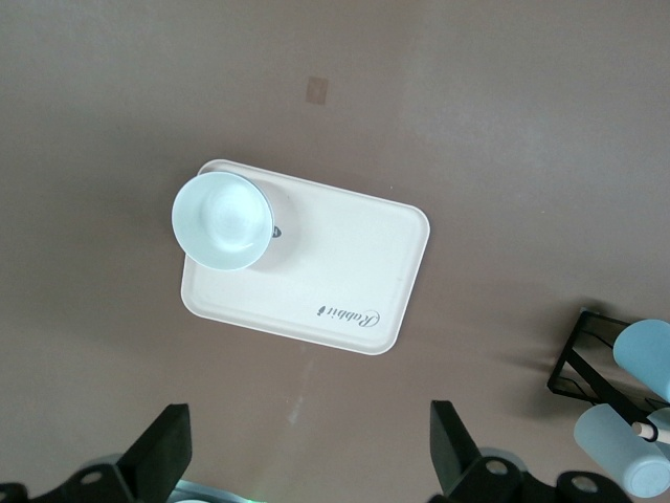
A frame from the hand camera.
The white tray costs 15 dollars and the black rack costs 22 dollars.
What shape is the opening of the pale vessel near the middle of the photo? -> Its opening is round.
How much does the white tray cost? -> The white tray costs 15 dollars.
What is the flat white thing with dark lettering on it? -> A tray
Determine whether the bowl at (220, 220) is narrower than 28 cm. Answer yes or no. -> Yes
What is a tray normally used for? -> Carrying or serving food and drinks
